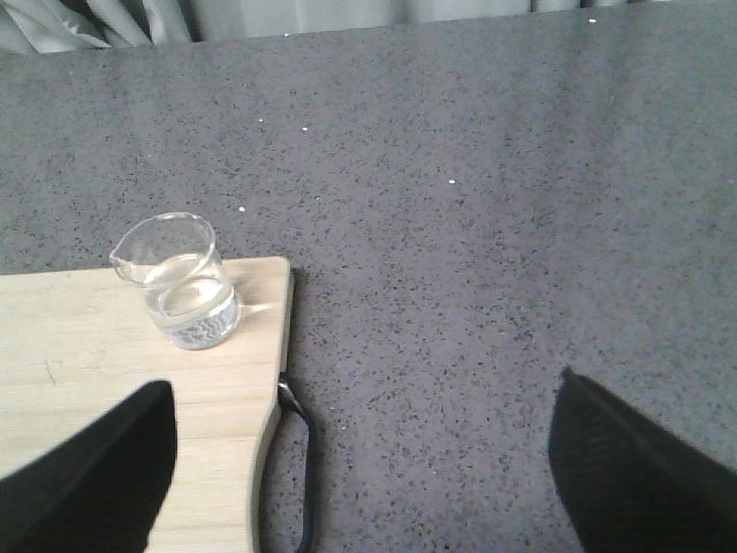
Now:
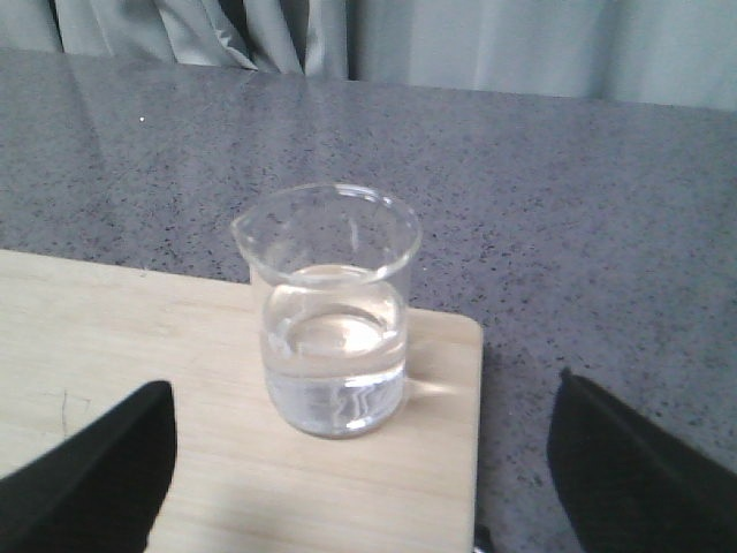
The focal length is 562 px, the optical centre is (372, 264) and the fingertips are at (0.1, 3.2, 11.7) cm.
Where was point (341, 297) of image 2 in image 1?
[187, 275]
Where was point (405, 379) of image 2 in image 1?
[241, 306]
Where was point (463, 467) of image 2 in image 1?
[273, 346]
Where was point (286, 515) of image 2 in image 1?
[183, 392]
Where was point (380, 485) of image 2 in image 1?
[231, 366]
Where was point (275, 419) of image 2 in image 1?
[170, 347]
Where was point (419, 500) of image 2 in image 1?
[250, 368]
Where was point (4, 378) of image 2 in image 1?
[6, 361]
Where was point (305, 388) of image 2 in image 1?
[181, 329]
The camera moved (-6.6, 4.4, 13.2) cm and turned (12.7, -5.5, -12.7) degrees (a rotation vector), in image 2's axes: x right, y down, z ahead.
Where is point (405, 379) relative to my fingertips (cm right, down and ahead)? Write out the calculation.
Same point in image 1: (241, 306)
Lens distortion: small
With the camera's turn undone = (241, 306) rotated by (-12.7, 5.5, 12.7) degrees = (273, 407)
Parallax in x = 273 − 405 = -132 px
Pixels from centre = 273 − 372 = -99 px
Depth = (focal length × move right − pixels from centre × move ahead) ÷ parallax = (562 × (-6.6) − (-99) × 13.2) ÷ (-132) = (-3709.2 − (-1306.8)) ÷ (-132) = -2402.4 ÷ (-132) = 18.2 cm
Right of the camera = (x − centre x) × depth ÷ focal length = (405 − 372) × 18.2 ÷ 562 = 1.1 cm
Down from the camera = (y − centre y) × depth ÷ focal length = (379 − 264) × 18.2 ÷ 562 = 3.7 cm
Offset = (right, down, depth) − fingertips = (1.1, 3.7, 18.2) − (0.1, 3.2, 11.7) = (1.0, 0.5, 6.5) cm
Is that point where the fingertips would close? no
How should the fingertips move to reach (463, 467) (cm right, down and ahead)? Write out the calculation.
Same point in image 1: (273, 346)
Lens distortion: small
With the camera's turn undone = (273, 346) rotated by (-12.7, 5.5, 12.7) degrees = (293, 457)
Parallax in x = 293 − 463 = -170 px
Pixels from centre = 293 − 372 = -79 px
Depth = (focal length × move right − pixels from centre × move ahead) ÷ parallax = (562 × (-6.6) − (-79) × 13.2) ÷ (-170) = (-3709.2 − (-1042.8)) ÷ (-170) = -2666.4 ÷ (-170) = 15.7 cm
Right of the camera = (x − centre x) × depth ÷ focal length = (463 − 372) × 15.7 ÷ 562 = 2.5 cm
Down from the camera = (y − centre y) × depth ÷ focal length = (467 − 264) × 15.7 ÷ 562 = 5.7 cm
Offset = (right, down, depth) − fingertips = (2.5, 5.7, 15.7) − (0.1, 3.2, 11.7) = (2.4, 2.5, 4.0) cm
Is that point where the fingertips would close? no
